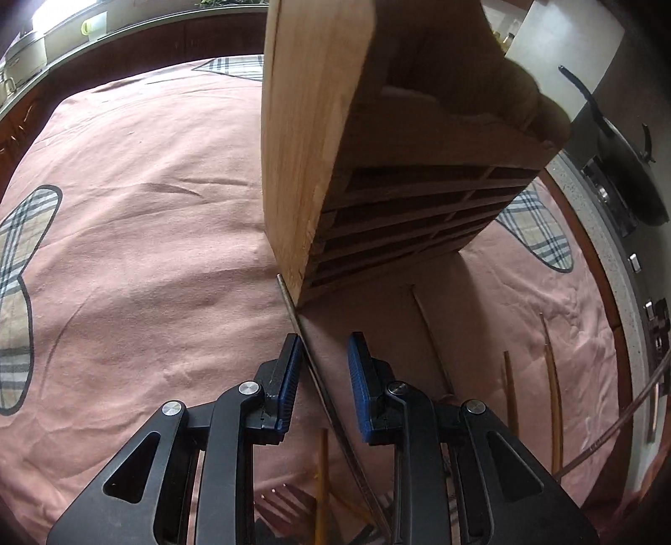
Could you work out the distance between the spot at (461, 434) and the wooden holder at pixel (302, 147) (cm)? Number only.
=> 9.8
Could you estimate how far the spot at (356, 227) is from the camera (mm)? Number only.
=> 83
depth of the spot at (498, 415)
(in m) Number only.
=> 0.126
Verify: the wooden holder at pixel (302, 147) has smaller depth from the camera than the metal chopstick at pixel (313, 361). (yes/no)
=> Yes
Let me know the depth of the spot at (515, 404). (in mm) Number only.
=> 129
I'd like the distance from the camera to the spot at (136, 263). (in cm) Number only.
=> 12.6
